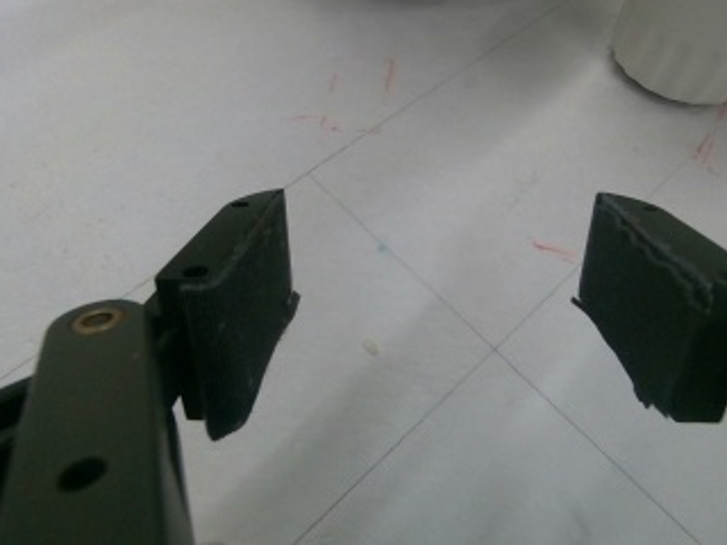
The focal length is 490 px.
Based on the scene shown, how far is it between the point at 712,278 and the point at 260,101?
178 mm

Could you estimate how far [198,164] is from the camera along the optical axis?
18.9cm

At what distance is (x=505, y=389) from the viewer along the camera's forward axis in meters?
0.141

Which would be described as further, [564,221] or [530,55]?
[530,55]

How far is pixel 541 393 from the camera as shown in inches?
5.51

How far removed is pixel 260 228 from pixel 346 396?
0.226 feet

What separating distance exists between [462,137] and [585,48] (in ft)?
0.254

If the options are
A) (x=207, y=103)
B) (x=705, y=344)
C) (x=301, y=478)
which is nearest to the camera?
(x=705, y=344)

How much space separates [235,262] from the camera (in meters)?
0.081

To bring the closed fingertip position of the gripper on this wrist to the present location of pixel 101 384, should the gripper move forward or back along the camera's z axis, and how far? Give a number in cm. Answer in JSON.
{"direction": "back", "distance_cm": 4.3}

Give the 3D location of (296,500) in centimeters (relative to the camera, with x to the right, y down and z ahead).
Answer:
(-1.7, 6.0, 13.1)

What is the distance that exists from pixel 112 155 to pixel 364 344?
0.403 ft

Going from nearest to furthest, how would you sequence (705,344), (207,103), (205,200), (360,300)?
(705,344) → (360,300) → (205,200) → (207,103)

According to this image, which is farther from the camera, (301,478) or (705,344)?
(301,478)

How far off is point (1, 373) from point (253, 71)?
5.60 inches

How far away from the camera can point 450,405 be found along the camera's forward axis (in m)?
0.140

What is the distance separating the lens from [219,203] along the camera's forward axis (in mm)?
180

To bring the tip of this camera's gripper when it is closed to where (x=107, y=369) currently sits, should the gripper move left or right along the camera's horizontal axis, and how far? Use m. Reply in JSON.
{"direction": "left", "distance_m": 0.047}

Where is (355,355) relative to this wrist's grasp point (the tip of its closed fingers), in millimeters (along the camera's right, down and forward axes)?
(-16, 30, 43)

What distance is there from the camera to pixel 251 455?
5.43 inches

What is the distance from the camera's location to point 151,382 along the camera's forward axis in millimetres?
65

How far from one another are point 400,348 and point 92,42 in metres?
0.195

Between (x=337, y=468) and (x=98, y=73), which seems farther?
(x=98, y=73)

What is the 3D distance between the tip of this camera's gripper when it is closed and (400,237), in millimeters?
62

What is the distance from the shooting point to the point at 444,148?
186 millimetres

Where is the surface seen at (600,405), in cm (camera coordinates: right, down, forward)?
(6.9, 3.9, 13.7)

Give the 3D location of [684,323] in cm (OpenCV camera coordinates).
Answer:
(5.0, 0.8, 7.2)
